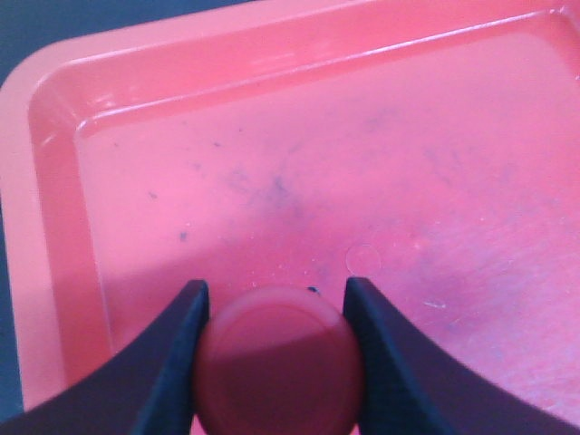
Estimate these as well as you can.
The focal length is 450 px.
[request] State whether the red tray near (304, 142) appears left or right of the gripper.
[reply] Right.
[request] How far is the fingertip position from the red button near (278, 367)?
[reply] 2.7 cm.
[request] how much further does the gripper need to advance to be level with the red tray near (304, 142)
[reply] 12.8 cm.
